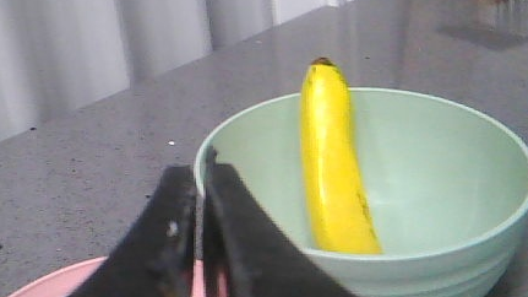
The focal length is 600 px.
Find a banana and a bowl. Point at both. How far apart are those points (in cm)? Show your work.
Banana: pixel (338, 212), depth: about 39.2 cm
Bowl: pixel (451, 178), depth: about 41.2 cm
Difference across the image: about 8.3 cm
Depth difference = 41.2 - 39.2 = 2.0 cm
Total distance = sqrt(difference across the image^2 + depth difference^2) = sqrt(8.3^2 + 2.0^2) = 8.5 cm
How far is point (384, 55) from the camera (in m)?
0.771
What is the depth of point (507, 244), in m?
0.302
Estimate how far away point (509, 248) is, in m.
0.306
